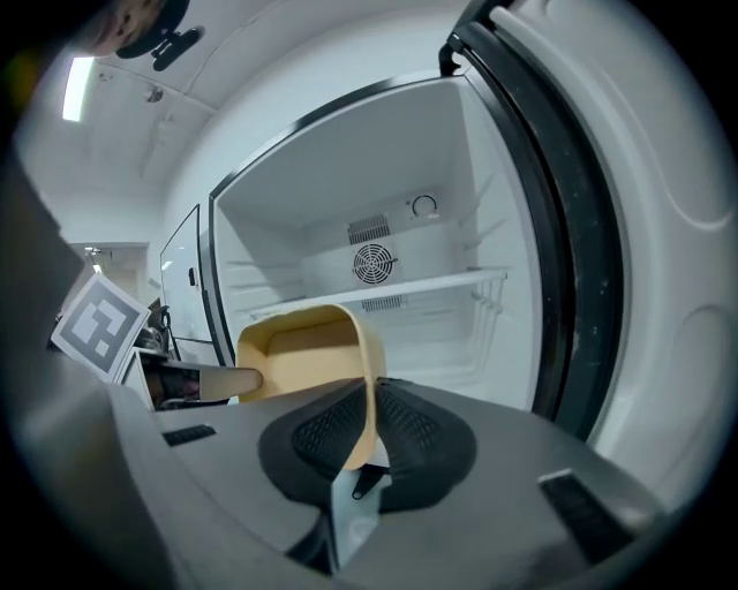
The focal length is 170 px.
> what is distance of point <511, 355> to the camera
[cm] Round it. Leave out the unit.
15
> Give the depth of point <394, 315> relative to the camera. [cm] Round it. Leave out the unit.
36
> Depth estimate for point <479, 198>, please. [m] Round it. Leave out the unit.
0.16
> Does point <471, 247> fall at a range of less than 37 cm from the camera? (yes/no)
Yes.
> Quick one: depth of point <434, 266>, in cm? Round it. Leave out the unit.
31
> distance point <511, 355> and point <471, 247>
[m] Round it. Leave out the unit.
0.16
